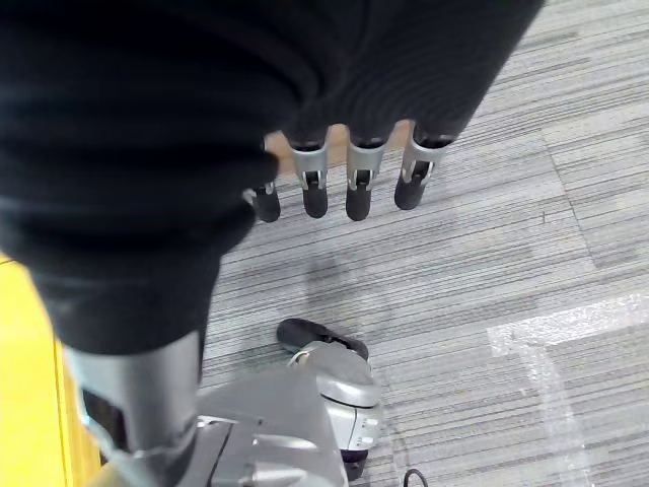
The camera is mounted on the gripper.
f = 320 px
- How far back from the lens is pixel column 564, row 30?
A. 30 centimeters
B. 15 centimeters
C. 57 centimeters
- C. 57 centimeters
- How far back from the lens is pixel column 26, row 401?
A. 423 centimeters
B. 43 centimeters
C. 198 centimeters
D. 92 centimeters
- B. 43 centimeters
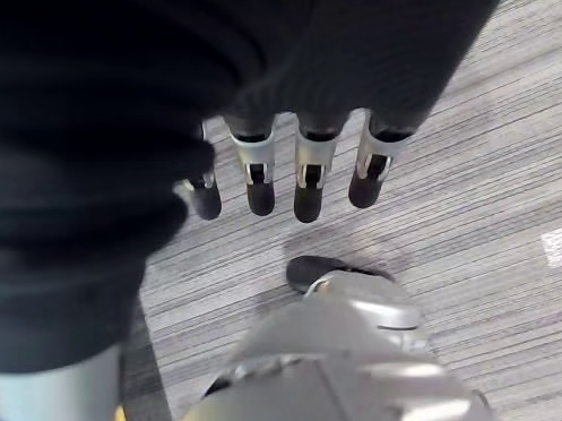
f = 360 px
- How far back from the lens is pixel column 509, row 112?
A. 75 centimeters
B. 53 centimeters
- B. 53 centimeters
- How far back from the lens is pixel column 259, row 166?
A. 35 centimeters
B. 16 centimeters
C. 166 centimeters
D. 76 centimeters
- B. 16 centimeters
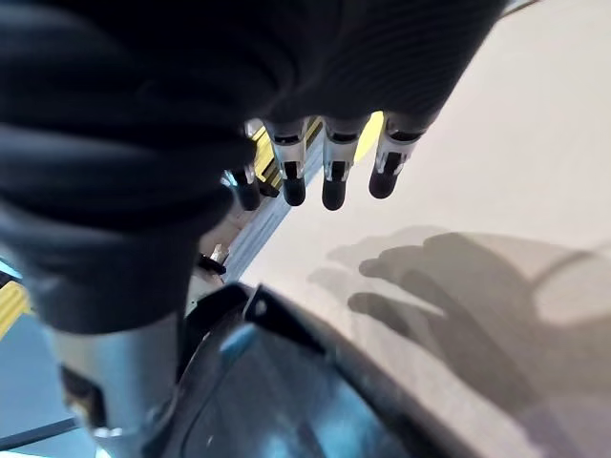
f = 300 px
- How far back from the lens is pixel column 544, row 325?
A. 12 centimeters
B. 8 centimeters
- A. 12 centimeters
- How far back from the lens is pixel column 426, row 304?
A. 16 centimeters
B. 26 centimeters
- A. 16 centimeters
